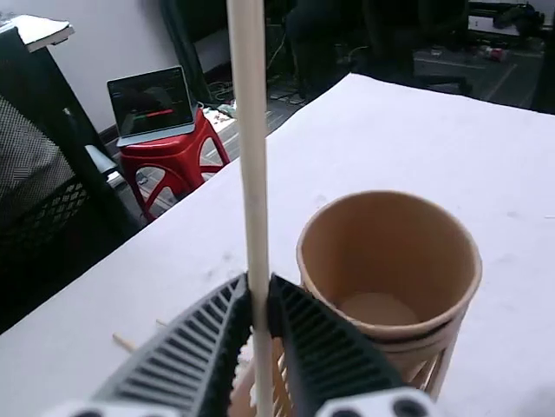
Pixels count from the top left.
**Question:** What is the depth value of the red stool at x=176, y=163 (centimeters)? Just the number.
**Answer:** 105.0

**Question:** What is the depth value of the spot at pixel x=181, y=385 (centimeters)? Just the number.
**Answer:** 8.7

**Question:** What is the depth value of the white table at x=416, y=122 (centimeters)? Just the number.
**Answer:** 48.1

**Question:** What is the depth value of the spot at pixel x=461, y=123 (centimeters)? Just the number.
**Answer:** 46.8

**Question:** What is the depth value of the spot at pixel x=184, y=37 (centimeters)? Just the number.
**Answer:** 189.7

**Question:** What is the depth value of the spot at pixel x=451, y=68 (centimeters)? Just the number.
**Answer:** 184.8

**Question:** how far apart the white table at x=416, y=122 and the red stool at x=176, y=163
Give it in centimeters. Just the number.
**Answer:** 71.1

